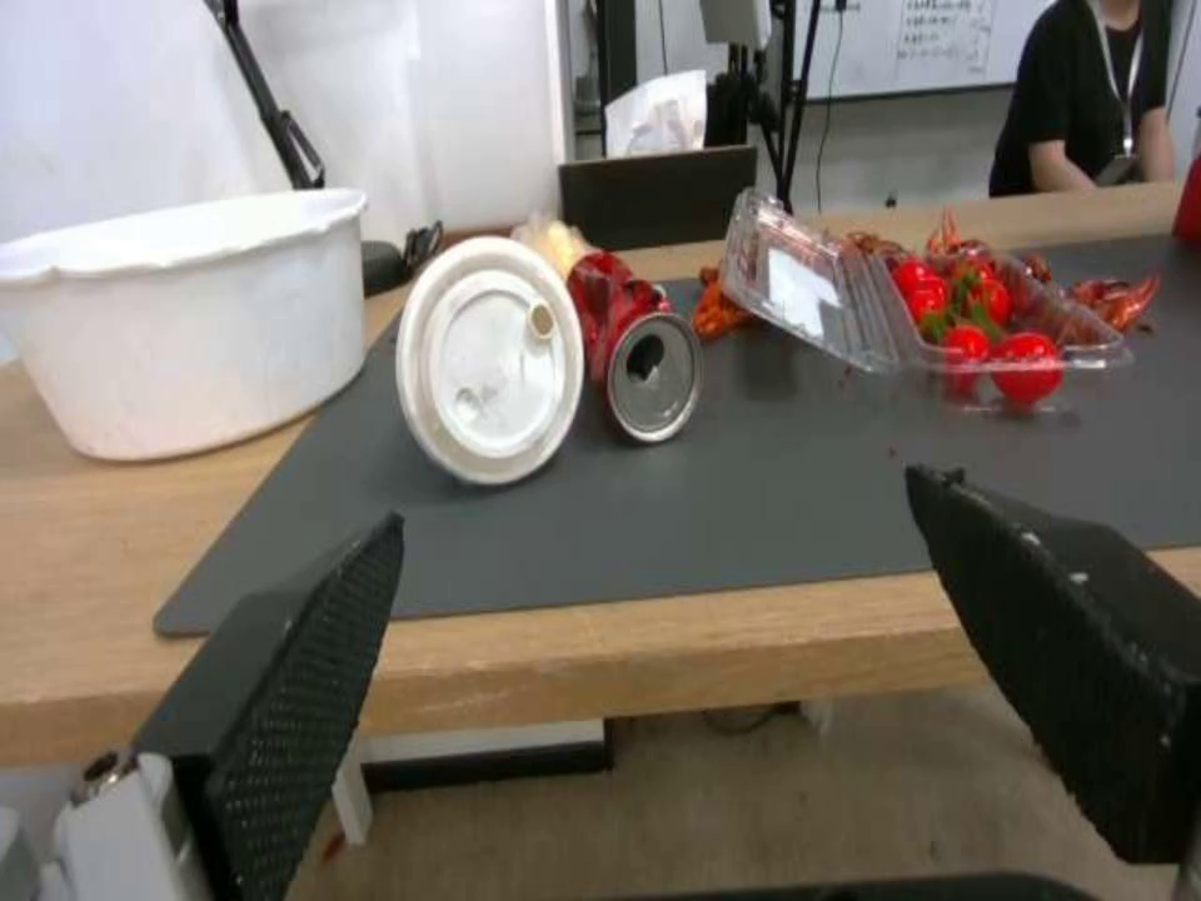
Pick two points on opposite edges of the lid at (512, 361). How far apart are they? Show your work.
Real span ≈ 8.7 cm
Endpoints: (397, 361), (583, 361)
Span in the image = 583 − 397 = 186 px
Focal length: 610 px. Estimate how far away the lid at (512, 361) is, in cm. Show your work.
Depth = focal length × real span ÷ span in the image = 610 × 8.7 ÷ 186 = 28.5 cm
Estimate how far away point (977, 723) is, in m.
1.174
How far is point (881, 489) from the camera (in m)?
0.274
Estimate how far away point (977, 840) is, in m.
1.002
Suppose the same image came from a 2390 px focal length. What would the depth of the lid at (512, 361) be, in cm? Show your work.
Depth = focal length × real span ÷ span in the image = 2390 × 8.7 ÷ 186 = 111.8 cm
